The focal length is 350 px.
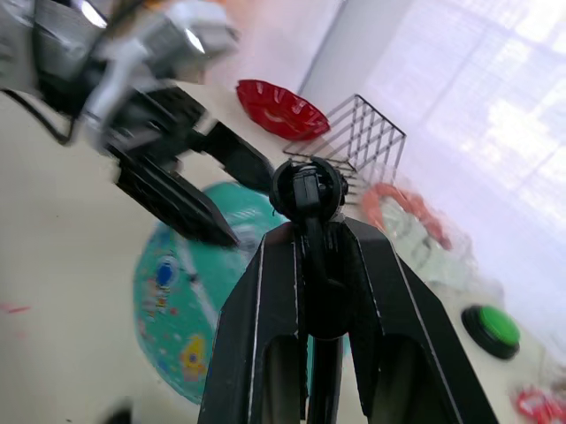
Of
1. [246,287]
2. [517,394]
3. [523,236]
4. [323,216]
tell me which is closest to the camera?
[246,287]

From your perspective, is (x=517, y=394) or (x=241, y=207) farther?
(x=517, y=394)

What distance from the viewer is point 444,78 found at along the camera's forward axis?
73.9 cm

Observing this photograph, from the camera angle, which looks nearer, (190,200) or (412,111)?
(190,200)

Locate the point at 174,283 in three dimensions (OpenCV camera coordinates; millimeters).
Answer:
(-61, 43, 198)

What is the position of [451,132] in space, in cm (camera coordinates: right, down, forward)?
(36.6, -16.8, 73.5)

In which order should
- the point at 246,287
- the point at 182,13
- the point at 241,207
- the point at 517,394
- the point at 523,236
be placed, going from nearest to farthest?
1. the point at 246,287
2. the point at 182,13
3. the point at 241,207
4. the point at 517,394
5. the point at 523,236

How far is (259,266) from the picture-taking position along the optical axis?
7.4cm

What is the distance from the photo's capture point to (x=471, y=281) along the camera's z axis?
1.877 ft

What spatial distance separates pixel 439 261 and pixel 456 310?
7.8 centimetres

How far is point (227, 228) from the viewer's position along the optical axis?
0.185m

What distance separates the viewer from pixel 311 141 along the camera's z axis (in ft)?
2.500

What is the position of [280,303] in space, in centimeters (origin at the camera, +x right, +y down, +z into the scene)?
(0.0, 1.8, 6.5)

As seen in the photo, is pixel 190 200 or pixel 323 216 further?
pixel 190 200

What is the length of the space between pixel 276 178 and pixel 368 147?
0.775 meters

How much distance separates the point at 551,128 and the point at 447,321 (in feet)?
2.414

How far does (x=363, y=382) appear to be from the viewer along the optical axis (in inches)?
2.80

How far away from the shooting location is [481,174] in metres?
0.698

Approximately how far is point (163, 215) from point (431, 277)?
17.43 inches

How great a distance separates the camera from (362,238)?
81 millimetres

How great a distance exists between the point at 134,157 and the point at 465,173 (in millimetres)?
714

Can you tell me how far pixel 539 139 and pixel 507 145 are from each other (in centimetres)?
5.4

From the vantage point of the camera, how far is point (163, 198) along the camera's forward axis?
0.179 m
